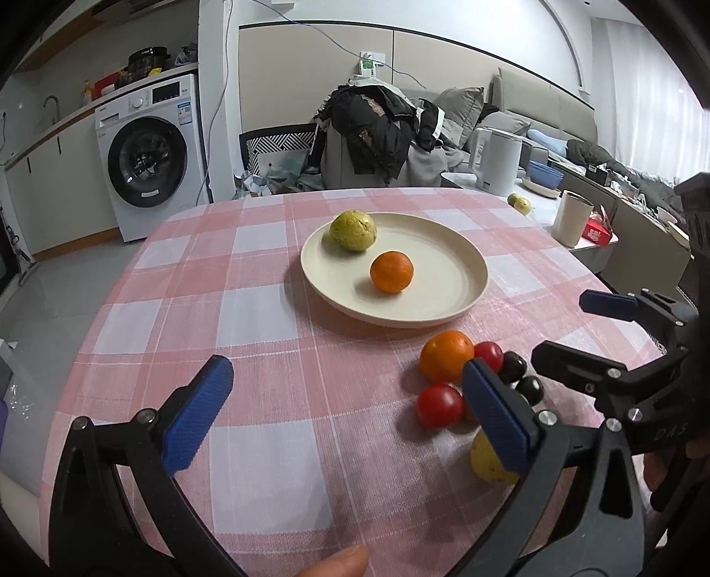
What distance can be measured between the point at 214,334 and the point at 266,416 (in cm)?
9.6

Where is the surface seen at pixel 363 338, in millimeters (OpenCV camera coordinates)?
(7, 42, 228)

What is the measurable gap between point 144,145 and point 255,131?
0.737 m

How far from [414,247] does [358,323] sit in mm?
144

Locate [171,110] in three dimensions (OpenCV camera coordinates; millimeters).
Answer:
(-846, -820, 854)

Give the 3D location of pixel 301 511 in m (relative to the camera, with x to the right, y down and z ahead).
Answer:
(-0.029, 0.131, 0.119)

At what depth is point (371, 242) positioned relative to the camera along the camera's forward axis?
30.0 centimetres

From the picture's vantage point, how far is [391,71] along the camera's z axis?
1440 mm

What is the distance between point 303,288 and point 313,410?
5.27 inches

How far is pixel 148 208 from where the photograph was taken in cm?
109.3

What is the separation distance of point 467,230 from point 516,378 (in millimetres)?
270

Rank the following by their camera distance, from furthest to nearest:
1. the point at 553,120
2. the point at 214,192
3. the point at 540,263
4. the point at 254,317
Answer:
1. the point at 553,120
2. the point at 214,192
3. the point at 540,263
4. the point at 254,317

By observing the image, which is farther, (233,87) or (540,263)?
(233,87)

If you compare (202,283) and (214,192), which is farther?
(214,192)

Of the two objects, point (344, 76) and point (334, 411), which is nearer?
point (334, 411)

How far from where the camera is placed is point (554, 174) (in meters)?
0.846

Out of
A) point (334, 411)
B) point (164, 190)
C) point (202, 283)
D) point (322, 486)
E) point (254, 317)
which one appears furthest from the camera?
point (164, 190)

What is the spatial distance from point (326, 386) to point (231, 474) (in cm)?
9.4

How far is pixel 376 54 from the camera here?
4.391 feet

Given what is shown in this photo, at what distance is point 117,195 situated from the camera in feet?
3.212

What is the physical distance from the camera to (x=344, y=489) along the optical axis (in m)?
0.133

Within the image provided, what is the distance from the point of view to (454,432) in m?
0.162

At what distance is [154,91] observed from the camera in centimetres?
75.9
